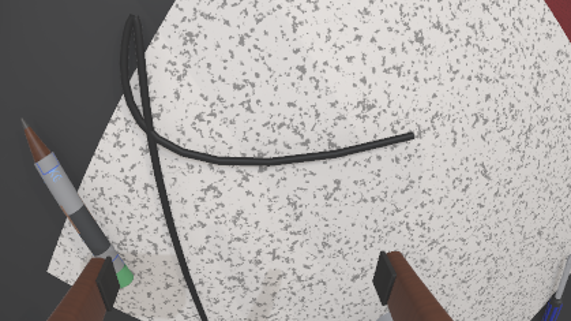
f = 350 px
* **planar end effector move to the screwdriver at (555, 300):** 38.5 cm right; 18.7 cm down
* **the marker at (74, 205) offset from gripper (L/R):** 11.0 cm left
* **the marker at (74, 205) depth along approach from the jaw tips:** 8.3 cm
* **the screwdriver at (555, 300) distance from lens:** 28.3 cm
